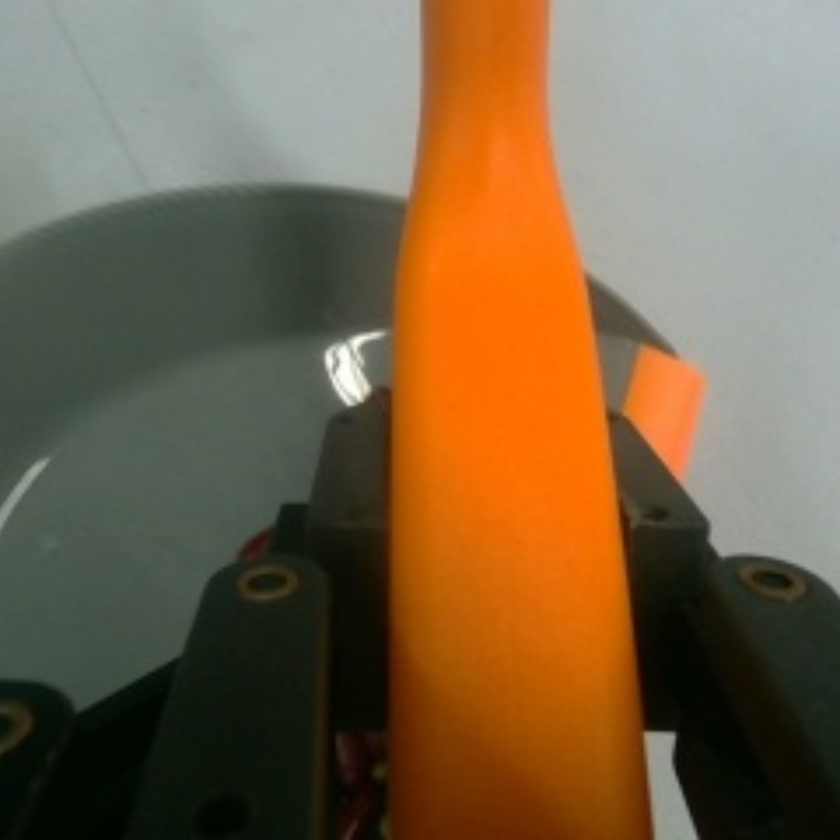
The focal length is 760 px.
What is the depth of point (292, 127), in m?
0.217
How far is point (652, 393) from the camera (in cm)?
15.9
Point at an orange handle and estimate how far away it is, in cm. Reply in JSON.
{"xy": [516, 726], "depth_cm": 6.7}
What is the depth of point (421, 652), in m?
0.071
